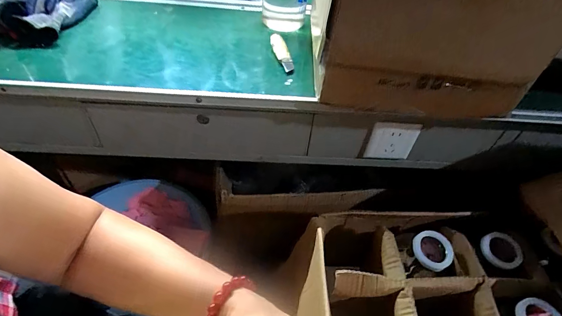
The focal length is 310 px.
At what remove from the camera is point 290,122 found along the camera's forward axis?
21.31 inches

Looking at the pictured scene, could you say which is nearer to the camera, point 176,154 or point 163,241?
point 163,241

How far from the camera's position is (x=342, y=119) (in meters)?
0.52

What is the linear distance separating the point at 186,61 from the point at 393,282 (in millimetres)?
469

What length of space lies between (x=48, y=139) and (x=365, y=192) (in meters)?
0.60

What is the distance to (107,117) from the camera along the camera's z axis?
0.53 metres

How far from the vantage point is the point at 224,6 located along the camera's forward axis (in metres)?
0.74

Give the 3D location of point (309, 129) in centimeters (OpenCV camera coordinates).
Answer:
(5.0, -4.9, 54.7)

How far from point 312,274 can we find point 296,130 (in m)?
0.24

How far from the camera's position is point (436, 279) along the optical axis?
1.422ft

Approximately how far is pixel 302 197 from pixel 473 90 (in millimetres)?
349

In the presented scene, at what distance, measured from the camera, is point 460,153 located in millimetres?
601

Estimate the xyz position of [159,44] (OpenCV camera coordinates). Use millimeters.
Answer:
(-229, -213, 590)

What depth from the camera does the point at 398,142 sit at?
0.56 m

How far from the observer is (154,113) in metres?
0.53

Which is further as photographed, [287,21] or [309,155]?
[287,21]

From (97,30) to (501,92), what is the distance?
27.78 inches

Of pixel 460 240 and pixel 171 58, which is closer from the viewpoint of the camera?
pixel 460 240

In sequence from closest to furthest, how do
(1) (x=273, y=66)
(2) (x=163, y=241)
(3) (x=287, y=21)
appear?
(2) (x=163, y=241), (1) (x=273, y=66), (3) (x=287, y=21)

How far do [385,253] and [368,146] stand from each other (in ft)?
0.63

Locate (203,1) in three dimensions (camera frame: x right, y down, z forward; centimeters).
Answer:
(-18.4, -36.9, 74.1)

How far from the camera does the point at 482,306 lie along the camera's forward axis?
16.84 inches

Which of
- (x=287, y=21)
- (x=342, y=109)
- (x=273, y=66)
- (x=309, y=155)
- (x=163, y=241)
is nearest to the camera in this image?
(x=163, y=241)
